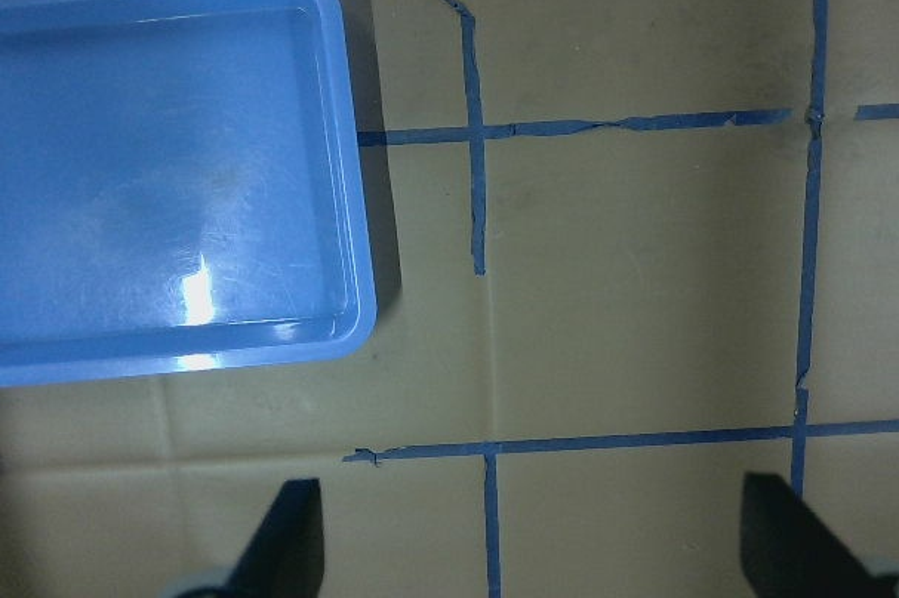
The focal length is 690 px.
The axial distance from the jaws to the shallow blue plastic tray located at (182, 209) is 33.5 cm.
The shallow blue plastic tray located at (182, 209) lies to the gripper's left.
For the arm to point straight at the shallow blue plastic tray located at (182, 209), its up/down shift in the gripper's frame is 4.5 cm up.
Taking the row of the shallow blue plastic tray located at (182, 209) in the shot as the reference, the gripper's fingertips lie below it.
